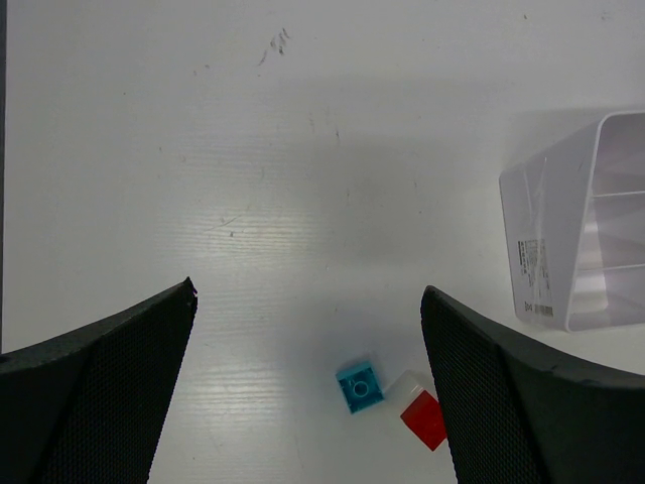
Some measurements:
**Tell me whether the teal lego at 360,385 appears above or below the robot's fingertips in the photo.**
In the photo, the teal lego at 360,385 is below the robot's fingertips.

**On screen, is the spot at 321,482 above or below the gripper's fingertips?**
In the picture, the spot at 321,482 is below the gripper's fingertips.

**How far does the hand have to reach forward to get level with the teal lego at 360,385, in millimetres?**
41 mm ahead.

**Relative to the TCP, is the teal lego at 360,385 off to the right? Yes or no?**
yes

